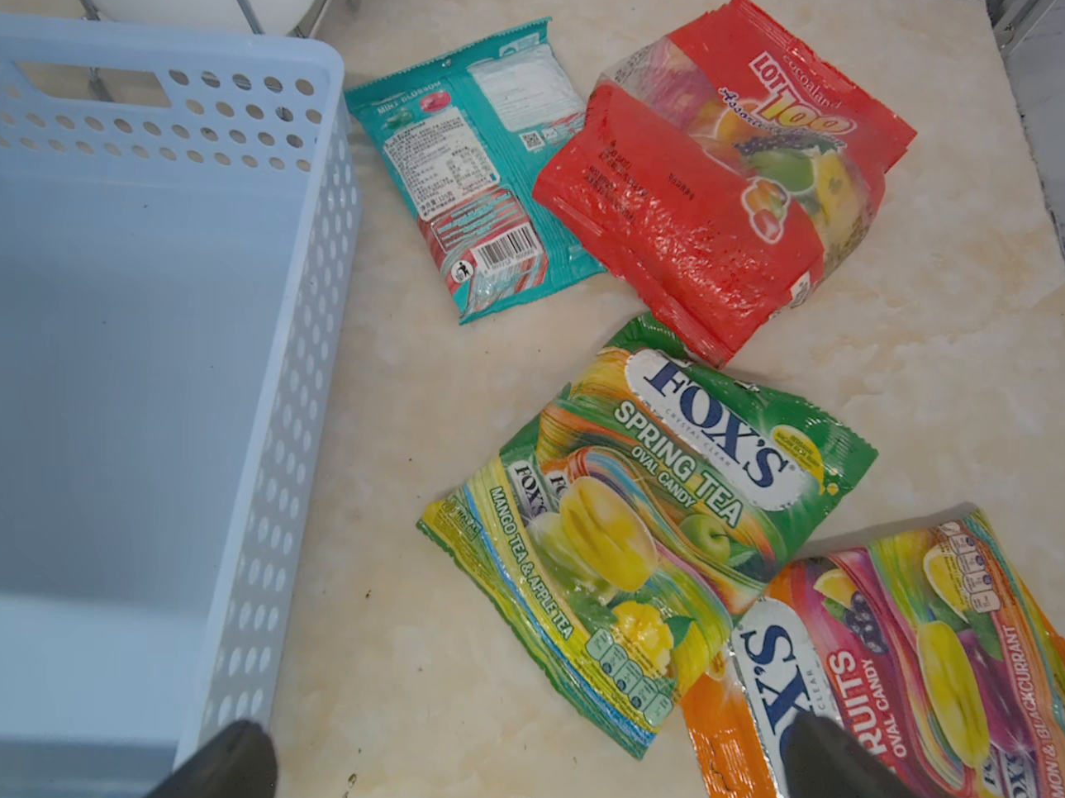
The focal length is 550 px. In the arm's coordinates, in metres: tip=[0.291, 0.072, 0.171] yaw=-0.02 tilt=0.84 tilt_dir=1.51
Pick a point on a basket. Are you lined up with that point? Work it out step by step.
Basket: at (316, 271)
Where the gripper would land if it went straight down: (520, 681)
Offset right in the image ≈ -0.089 m
Offset up in the image ≈ 0.149 m
Image right, in the arm's axes = (cos(yaw), sin(yaw)) = (cos(-0.02), sin(-0.02)) = (1.000, -0.020)
Image up, in the arm's axes = (-sin(yaw), cos(yaw)) = (0.020, 1.000)
Move = offset right × image right + offset up × image up = -0.089 × (1.000, -0.020) + 0.149 × (0.020, 1.000) = (-0.086, 0.151) m
Goal = tip + move = (0.291, 0.072) + (-0.086, 0.151) = (0.205, 0.223) m
Length of the move = √((-0.086)² + 0.151²) = 0.174 m
Lined up (within 0.02 m)? 0.174 ≥ 0.02, so no
